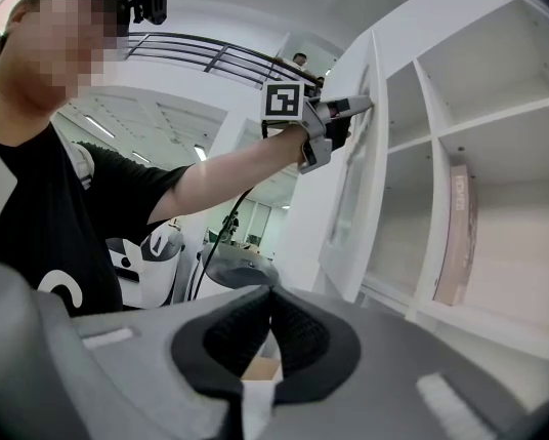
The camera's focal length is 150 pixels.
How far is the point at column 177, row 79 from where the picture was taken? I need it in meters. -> 1.246
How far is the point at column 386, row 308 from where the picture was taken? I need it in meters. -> 0.420
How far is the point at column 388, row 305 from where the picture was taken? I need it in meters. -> 0.233
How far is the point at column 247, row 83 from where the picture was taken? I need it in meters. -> 1.671
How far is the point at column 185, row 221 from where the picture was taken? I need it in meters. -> 1.362
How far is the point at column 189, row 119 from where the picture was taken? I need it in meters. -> 2.163
